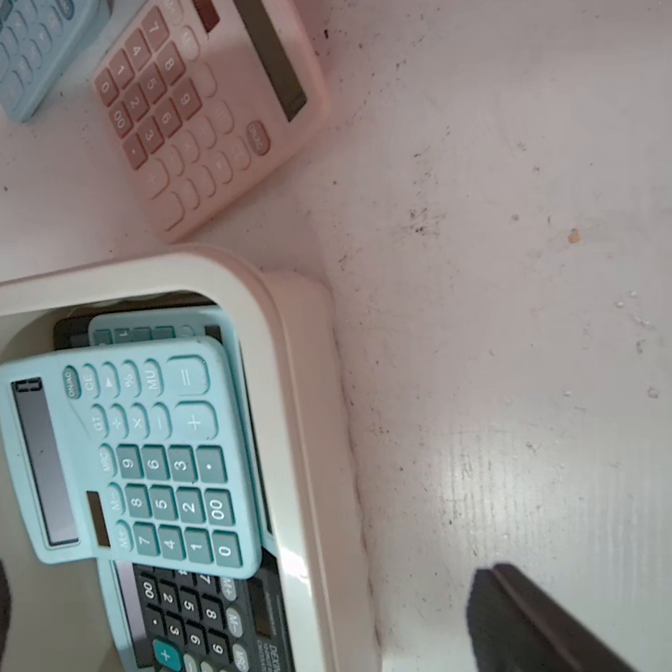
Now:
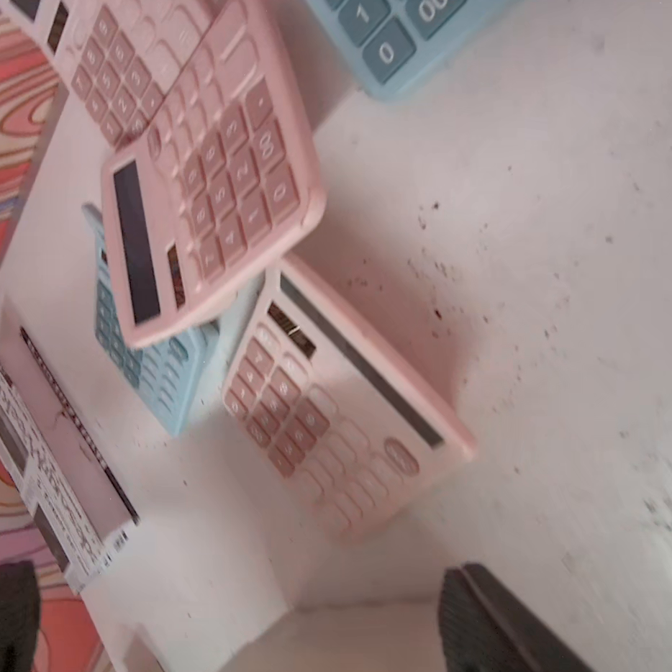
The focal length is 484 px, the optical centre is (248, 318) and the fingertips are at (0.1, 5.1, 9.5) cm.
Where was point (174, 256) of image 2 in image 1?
out of view
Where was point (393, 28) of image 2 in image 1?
out of view
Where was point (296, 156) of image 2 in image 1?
out of view
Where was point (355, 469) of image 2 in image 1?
[210, 153]
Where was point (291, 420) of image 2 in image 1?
[163, 102]
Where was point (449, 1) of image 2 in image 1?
out of view
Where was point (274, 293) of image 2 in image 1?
out of view
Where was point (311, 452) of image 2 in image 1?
[171, 138]
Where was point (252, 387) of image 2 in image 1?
[134, 64]
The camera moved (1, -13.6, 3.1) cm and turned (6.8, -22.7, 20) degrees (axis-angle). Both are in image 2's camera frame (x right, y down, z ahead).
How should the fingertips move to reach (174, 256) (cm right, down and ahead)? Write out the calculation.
In image 1: out of view, so can't triangulate
Depth ≈ 26.7 cm
Right of the camera ≈ -4.1 cm
Down from the camera ≈ -3.2 cm
Offset = (right, down, depth) - fingertips = (-4.1, -3.2, 26.7) - (0.1, 5.1, 9.5) = (-4.2, -8.3, 17.2) cm
Between the fingers? no
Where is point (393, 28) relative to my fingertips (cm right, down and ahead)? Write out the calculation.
In image 1: out of view, so can't triangulate
Depth ≈ 18.5 cm
Right of the camera ≈ 5.6 cm
Down from the camera ≈ -10.3 cm
Offset = (right, down, depth) - fingertips = (5.6, -10.3, 18.5) - (0.1, 5.1, 9.5) = (5.5, -15.4, 9.0) cm
Between the fingers? no
